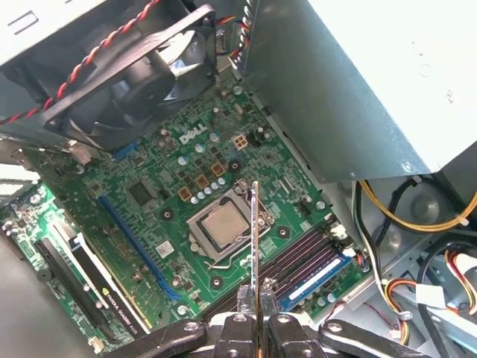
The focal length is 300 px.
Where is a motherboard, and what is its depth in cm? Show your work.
Location: (135, 233)
Endpoints: (44, 280), (309, 176)
Size in the image = √((309 − 44)² + (280 − 176)²) = 285 px
Real size ≈ 25.0 cm
Depth = focal length × real size ÷ size in the image = 300 × 25.0 ÷ 285 = 26.3 cm
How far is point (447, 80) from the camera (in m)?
0.14
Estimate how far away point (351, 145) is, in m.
0.19
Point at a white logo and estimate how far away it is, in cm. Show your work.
Location: (191, 134)
Endpoints: (181, 141), (203, 126)
Size in the image = √((203 − 181)² + (141 − 126)²) = 27 px
Real size ≈ 2.5 cm
Depth = focal length × real size ÷ size in the image = 300 × 2.5 ÷ 27 = 27.8 cm
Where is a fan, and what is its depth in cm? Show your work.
Location: (156, 68)
Endpoints: (74, 139), (213, 20)
Size in the image = √((213 − 74)² + (139 − 20)²) = 183 px
Real size ≈ 9.6 cm
Depth = focal length × real size ÷ size in the image = 300 × 9.6 ÷ 183 = 15.7 cm
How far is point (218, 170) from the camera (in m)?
0.27
